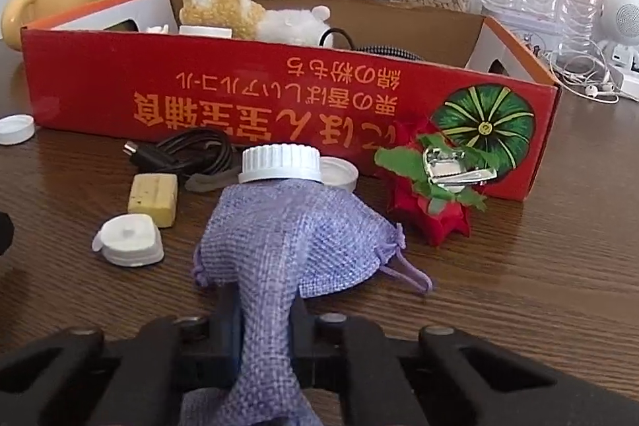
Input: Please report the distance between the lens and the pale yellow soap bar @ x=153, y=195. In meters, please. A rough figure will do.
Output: 0.23 meters
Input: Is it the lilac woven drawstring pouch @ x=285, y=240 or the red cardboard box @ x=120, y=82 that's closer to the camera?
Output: the lilac woven drawstring pouch
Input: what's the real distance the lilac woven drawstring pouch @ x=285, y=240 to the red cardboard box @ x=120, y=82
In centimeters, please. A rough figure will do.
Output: 20 centimeters
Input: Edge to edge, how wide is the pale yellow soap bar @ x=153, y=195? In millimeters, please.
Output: 22 millimeters
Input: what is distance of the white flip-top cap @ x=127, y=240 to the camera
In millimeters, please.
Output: 200 millimeters
